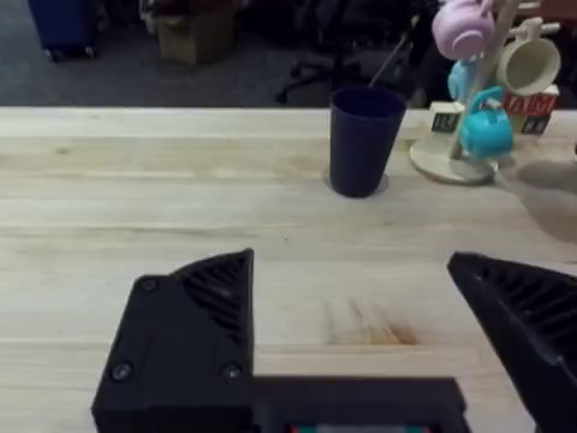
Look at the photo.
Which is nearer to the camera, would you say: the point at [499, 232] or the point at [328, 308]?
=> point at [328, 308]
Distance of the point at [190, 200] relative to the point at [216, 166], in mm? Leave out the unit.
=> 75
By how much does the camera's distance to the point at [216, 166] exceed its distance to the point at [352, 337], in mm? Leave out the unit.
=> 184
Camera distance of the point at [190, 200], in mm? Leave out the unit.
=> 488
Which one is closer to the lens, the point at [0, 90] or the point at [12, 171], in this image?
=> point at [12, 171]
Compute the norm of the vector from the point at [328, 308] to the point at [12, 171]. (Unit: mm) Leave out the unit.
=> 419
